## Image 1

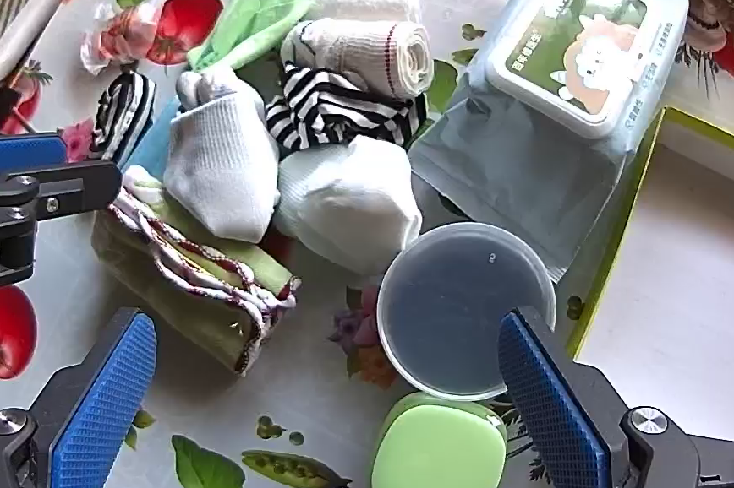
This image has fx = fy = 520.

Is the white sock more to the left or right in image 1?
left
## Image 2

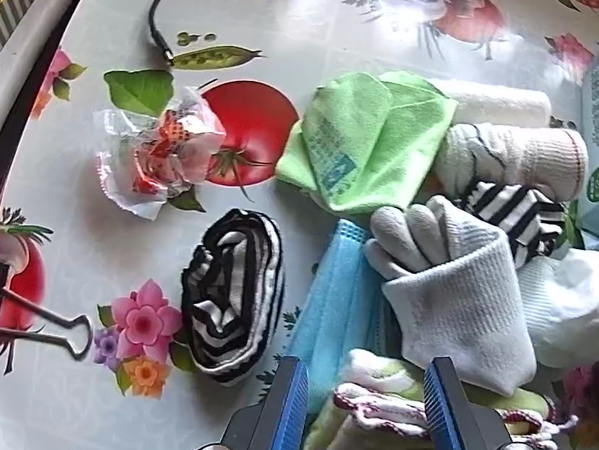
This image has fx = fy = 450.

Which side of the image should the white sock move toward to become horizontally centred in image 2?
left
